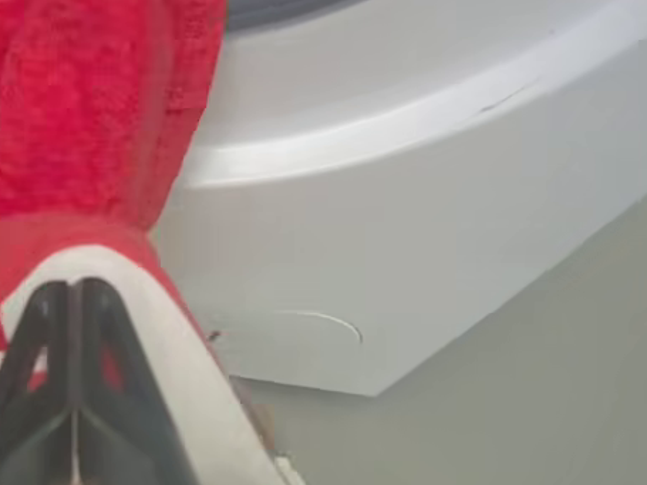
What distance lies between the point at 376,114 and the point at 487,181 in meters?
0.069

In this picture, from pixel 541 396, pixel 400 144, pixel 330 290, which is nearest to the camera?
pixel 400 144

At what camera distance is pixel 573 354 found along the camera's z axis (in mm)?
788

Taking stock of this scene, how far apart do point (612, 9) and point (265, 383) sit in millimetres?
382

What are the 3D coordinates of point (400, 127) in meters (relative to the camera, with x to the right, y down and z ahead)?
(0.035, -0.056, 0.374)

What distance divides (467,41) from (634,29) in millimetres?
63

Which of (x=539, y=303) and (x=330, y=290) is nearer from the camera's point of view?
(x=330, y=290)

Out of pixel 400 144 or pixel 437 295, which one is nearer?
pixel 400 144

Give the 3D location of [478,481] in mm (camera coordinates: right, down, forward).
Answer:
(124, 201, 652)

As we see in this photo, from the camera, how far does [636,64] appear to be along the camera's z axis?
0.350 metres

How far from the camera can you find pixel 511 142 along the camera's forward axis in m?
0.380

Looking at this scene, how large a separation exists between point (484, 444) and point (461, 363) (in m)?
0.077

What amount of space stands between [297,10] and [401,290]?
21.6 cm

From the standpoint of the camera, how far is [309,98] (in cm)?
36.5

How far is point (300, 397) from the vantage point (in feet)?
2.040

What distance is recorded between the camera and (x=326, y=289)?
1.551ft

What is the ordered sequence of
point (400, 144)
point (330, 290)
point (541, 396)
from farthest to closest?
point (541, 396) → point (330, 290) → point (400, 144)

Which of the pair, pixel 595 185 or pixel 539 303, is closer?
pixel 595 185

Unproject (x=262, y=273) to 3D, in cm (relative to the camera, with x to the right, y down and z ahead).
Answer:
(-3.8, 2.0, 44.8)

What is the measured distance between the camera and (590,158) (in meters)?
0.398

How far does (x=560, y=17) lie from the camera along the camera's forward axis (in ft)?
1.139

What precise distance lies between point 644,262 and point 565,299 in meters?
0.143

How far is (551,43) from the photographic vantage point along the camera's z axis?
353 millimetres
